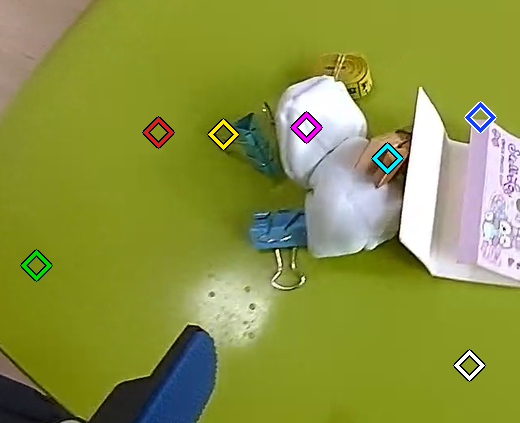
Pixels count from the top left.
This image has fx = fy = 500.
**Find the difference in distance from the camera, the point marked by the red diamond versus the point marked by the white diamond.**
Around 3.0 in deeper.

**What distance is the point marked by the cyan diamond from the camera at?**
Depth: 6.4 in.

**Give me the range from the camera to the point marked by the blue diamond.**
About 8.3 in.

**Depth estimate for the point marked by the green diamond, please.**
It's roughly 9.2 in from the lens.

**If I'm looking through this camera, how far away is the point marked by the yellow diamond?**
The depth is 9.3 in.

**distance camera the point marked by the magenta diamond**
7.0 in, roughly.

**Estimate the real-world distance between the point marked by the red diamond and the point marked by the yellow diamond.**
The distance is about 1.4 in.

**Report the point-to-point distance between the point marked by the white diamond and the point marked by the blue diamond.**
Just about 4.5 in.

